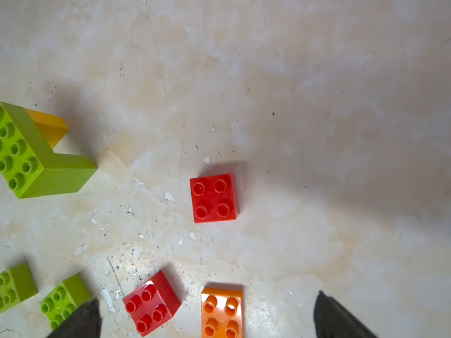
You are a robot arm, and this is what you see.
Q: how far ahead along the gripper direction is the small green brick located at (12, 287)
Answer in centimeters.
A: 9.9 cm more.
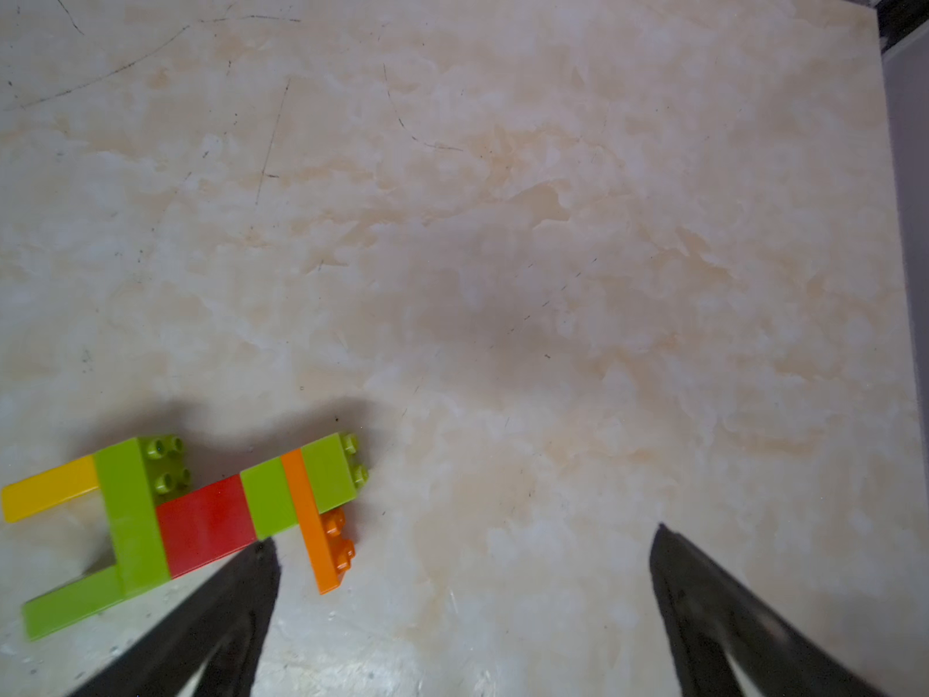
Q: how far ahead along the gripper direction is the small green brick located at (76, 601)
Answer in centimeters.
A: 4.2 cm more.
